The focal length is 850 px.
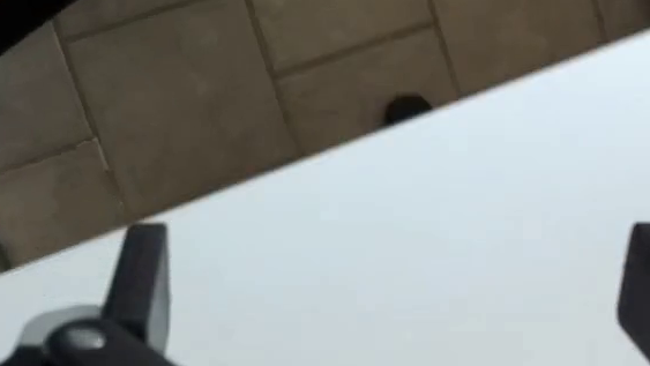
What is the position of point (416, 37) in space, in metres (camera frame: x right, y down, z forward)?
(0.155, -0.254, 1.492)

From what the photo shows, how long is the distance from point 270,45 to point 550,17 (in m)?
0.519

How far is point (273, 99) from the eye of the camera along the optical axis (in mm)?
1428

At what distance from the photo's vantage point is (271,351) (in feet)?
2.219

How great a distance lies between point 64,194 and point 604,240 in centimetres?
87.1

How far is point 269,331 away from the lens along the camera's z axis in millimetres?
674

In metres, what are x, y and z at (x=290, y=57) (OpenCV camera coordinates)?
(-0.060, -0.213, 1.428)

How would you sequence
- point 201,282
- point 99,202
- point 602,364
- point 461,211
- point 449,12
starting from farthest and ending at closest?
point 449,12 → point 99,202 → point 602,364 → point 461,211 → point 201,282

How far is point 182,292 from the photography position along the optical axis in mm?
649

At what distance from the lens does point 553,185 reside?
741 mm

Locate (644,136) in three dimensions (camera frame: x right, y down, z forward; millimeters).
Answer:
(272, -40, 763)

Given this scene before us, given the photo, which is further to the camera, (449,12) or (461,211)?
(449,12)

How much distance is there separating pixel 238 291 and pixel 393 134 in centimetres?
17.6

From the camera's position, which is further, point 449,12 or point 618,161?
point 449,12

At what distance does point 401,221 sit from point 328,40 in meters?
0.795

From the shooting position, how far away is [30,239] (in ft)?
4.333

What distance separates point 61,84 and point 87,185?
0.167 m

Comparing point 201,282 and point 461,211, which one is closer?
point 201,282

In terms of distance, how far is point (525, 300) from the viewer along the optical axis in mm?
744

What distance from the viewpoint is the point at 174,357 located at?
65.2 cm

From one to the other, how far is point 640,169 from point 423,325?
0.235 meters

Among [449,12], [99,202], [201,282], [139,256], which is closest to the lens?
[139,256]

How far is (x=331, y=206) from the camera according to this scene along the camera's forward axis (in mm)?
680
